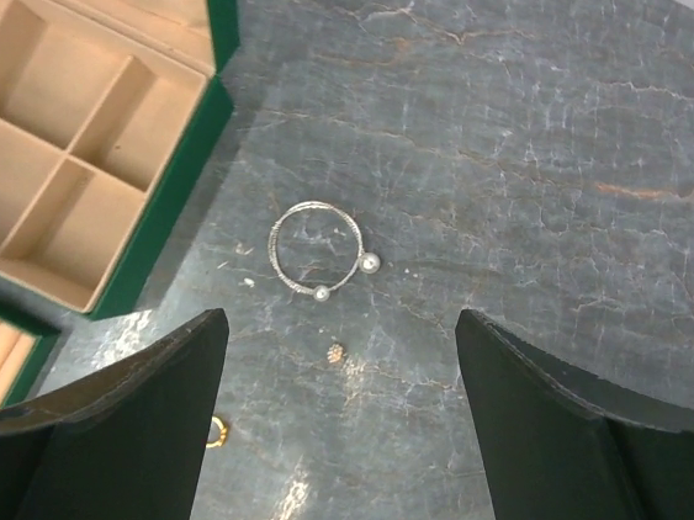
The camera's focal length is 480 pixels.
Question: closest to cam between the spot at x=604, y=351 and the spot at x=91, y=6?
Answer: The spot at x=91, y=6

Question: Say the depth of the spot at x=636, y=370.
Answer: 37.0 centimetres

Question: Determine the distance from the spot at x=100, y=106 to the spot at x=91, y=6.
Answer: 6.0 centimetres

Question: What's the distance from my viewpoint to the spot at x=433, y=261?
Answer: 36.3 centimetres

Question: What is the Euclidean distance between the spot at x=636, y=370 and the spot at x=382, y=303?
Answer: 20.4 centimetres

